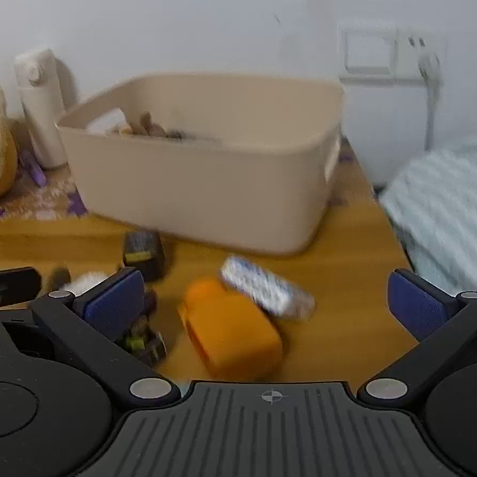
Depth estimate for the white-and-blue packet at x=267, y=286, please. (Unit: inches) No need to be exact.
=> 11 inches
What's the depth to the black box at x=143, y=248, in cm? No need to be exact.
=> 34 centimeters
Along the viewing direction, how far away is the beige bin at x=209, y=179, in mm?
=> 333 millimeters
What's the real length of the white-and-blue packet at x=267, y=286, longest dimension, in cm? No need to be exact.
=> 8 centimeters
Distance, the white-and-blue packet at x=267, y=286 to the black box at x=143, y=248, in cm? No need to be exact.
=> 13 centimeters
